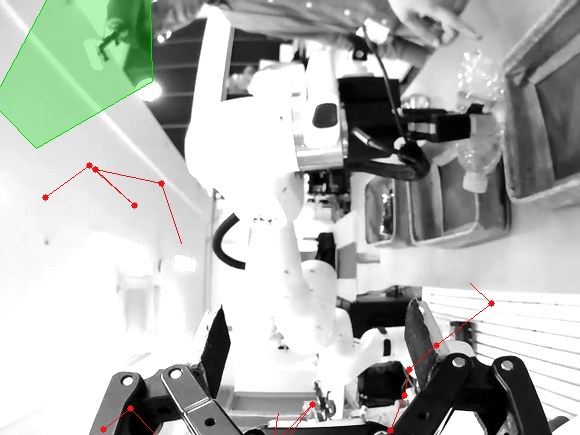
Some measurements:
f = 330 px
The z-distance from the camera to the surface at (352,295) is 213 centimetres.
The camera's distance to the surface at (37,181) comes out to 157 centimetres.
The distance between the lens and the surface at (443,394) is 8 centimetres.
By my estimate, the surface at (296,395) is 530 centimetres from the camera.
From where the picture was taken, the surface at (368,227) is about 112 centimetres away.
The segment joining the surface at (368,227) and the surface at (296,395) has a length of 511 centimetres.
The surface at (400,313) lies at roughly 204 centimetres from the camera.
